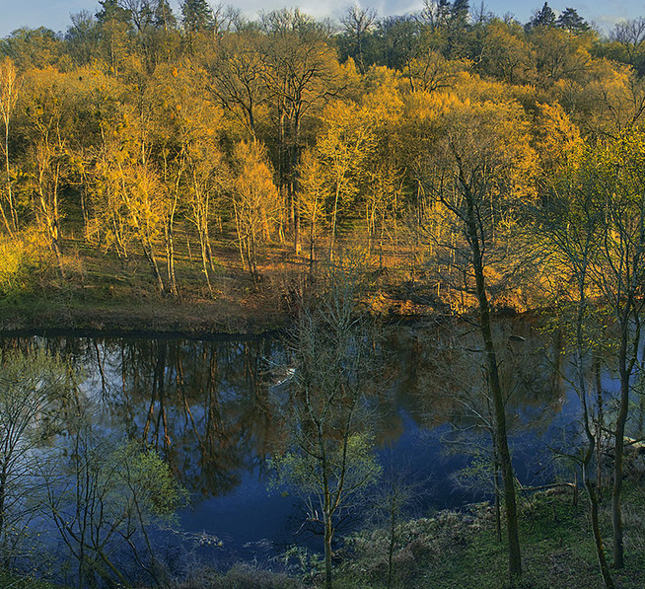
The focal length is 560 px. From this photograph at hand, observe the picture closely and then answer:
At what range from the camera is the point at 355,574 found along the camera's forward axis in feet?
49.8

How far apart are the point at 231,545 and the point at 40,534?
18.3 ft

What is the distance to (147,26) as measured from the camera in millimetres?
56041

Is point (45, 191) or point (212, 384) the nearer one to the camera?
point (212, 384)

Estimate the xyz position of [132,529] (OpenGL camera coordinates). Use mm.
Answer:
(-5648, -6985, -16514)

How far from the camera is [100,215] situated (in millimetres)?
37401

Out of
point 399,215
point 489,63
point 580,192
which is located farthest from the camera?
point 489,63

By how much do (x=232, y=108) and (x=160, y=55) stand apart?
32.9 ft

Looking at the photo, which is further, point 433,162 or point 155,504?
point 433,162

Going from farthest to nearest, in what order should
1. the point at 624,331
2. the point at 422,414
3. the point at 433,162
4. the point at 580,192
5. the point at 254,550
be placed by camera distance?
the point at 433,162 → the point at 422,414 → the point at 254,550 → the point at 580,192 → the point at 624,331

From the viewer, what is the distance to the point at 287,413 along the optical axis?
75.8ft

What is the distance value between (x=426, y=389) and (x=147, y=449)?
12.5m

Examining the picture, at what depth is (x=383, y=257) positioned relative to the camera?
39.3m

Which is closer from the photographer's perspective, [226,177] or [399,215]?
[226,177]

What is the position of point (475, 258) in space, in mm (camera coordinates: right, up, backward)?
(3089, 712, -11295)

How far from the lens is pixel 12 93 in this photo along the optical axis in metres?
35.5

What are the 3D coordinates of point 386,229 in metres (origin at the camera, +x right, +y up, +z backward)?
(4.81, 4.91, -42.49)

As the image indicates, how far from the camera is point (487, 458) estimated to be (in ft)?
62.0

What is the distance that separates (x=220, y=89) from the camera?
4435cm

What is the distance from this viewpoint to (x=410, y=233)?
112 ft

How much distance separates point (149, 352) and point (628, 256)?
86.0ft

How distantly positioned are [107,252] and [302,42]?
2096 centimetres

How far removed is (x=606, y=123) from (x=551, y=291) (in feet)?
93.2
